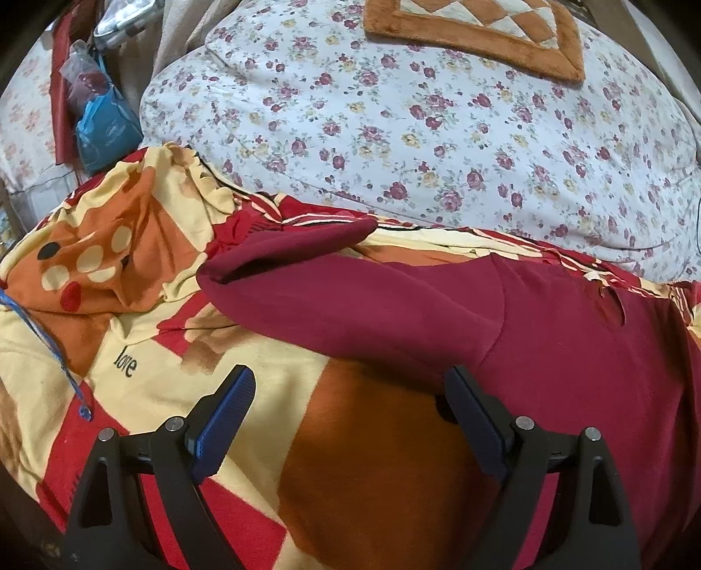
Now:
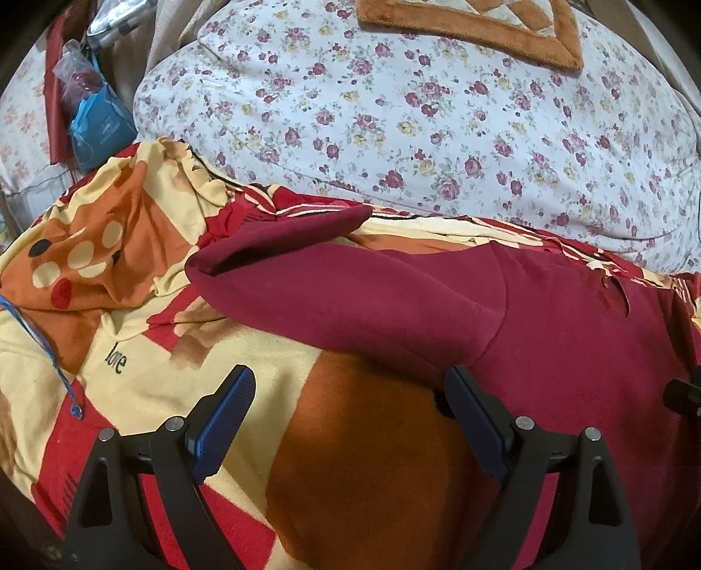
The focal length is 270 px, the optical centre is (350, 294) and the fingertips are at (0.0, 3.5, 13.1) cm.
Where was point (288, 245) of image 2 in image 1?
[297, 255]
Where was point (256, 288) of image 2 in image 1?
[266, 296]
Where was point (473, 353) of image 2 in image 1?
[473, 360]
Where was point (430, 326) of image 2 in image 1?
[433, 335]
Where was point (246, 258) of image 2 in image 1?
[256, 267]
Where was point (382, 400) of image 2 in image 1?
[387, 405]
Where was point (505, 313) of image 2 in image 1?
[504, 323]
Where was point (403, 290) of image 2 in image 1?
[408, 302]
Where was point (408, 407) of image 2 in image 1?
[412, 411]
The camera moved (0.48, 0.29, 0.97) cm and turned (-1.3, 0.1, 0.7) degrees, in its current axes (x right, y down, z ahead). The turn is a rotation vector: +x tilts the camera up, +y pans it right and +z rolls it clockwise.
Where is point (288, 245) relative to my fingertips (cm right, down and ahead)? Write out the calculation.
In image 1: (297, 255)
Lens distortion: small
Without the rotation = (297, 255) rotated by (1.3, -0.1, -0.7) degrees = (296, 249)
Shift in x = 296 - 288 = 8 px, too small to triangulate
Depth by eye ≈ 22.5 cm
Right of the camera ≈ -5.4 cm
Down from the camera ≈ -4.2 cm
From the fingertips = (right, down, depth) - fingertips = (-5.4, -4.2, 22.5) - (0.0, 3.5, 13.1) = (-5.4, -7.7, 9.4) cm
Between the fingers? no
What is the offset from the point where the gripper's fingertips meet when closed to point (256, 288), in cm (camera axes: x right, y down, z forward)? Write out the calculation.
In image 1: (266, 296)
Lens distortion: too large to triangulate
Depth by eye ≈ 19.0 cm
Right of the camera ≈ -6.9 cm
Down from the camera ≈ -0.4 cm
From the fingertips = (right, down, depth) - fingertips = (-6.9, -0.4, 19.0) - (0.0, 3.5, 13.1) = (-6.9, -3.9, 5.9) cm
Between the fingers? no
